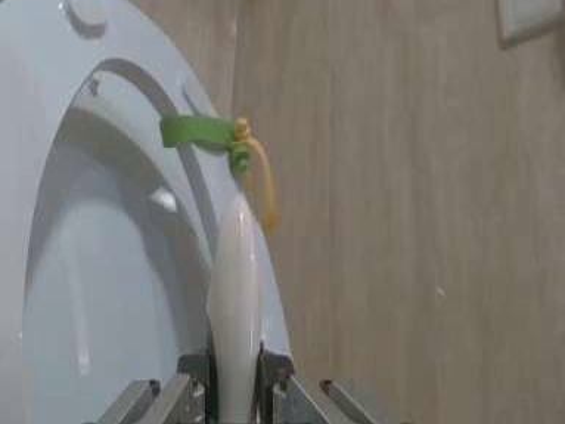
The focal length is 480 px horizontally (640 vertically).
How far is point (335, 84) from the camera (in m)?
0.937
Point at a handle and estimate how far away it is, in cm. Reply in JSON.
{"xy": [236, 303], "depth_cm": 19.0}
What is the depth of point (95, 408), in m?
0.415
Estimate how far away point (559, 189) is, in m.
0.637
